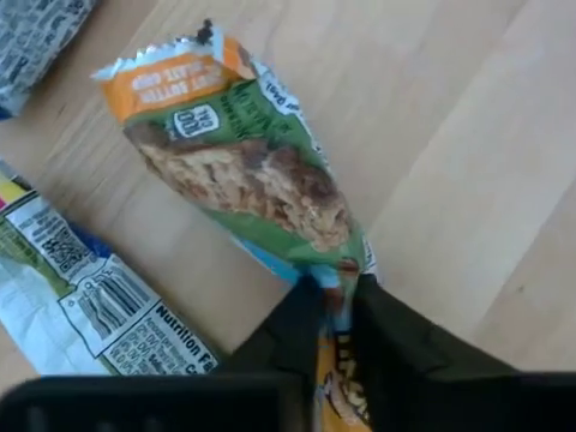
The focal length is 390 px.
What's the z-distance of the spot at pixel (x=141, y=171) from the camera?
Roughly 0.12 m from the viewpoint.
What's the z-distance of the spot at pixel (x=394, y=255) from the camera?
Roughly 0.12 m from the viewpoint.
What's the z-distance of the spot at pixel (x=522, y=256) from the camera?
Roughly 0.12 m from the viewpoint.
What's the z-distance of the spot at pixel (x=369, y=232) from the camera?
Roughly 0.12 m from the viewpoint.
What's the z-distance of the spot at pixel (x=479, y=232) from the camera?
Roughly 0.12 m from the viewpoint.
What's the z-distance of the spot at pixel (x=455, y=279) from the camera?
Roughly 0.12 m from the viewpoint.
